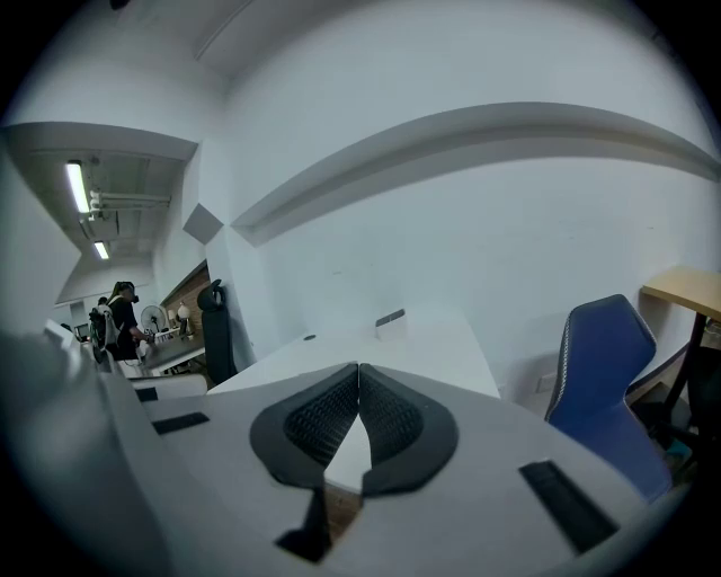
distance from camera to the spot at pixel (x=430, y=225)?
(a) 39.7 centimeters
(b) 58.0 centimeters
b

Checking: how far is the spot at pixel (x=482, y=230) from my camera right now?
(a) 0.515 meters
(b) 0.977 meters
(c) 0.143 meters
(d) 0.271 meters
a

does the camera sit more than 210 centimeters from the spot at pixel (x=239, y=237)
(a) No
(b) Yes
a

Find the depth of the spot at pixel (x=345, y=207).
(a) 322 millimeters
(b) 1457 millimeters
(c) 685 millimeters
c

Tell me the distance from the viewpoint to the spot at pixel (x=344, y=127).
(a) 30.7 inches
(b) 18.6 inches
b

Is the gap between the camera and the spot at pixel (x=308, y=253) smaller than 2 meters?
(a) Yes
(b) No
a

